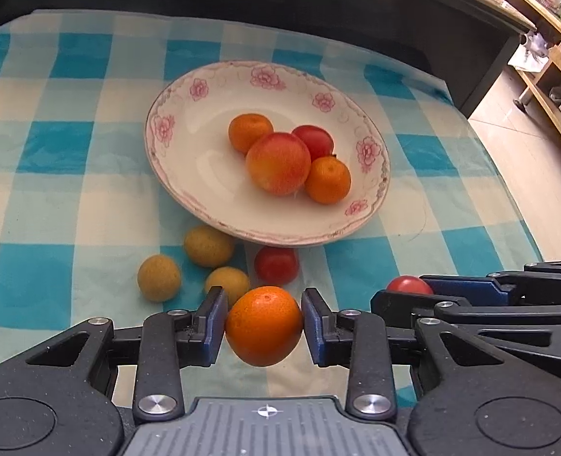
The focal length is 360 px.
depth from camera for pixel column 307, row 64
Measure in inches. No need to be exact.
Roughly 14 inches.

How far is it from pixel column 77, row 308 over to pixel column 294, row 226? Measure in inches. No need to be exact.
Roughly 6 inches.

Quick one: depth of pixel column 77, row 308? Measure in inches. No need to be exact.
Roughly 7 inches.

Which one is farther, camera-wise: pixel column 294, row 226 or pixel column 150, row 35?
Pixel column 150, row 35.

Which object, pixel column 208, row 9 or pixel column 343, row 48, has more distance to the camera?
Pixel column 343, row 48.

